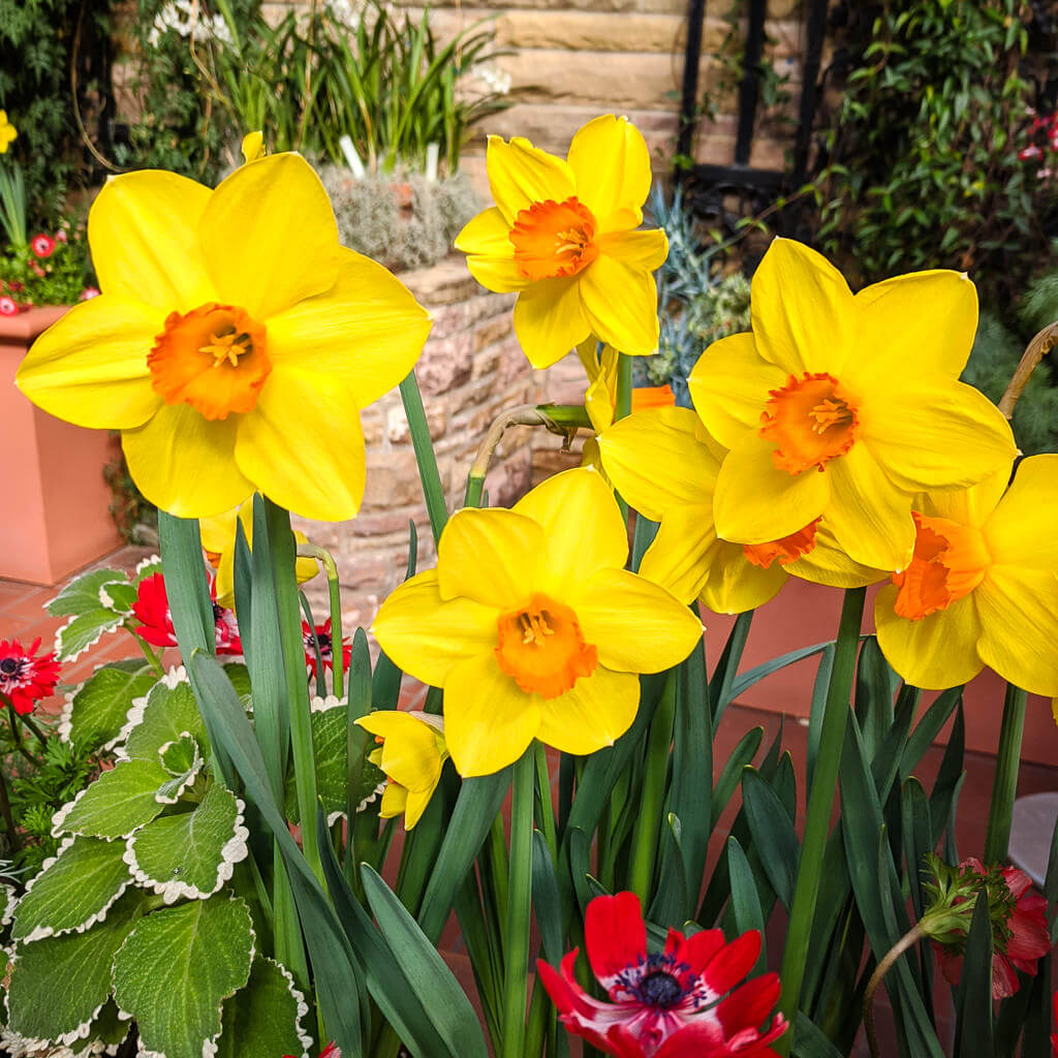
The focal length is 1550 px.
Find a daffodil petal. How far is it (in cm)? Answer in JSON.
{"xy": [271, 235], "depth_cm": 36.7}
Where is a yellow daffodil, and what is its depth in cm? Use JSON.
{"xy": [229, 342], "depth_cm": 37.0}
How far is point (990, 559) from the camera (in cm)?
38.3
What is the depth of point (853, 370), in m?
0.371
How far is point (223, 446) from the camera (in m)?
0.379
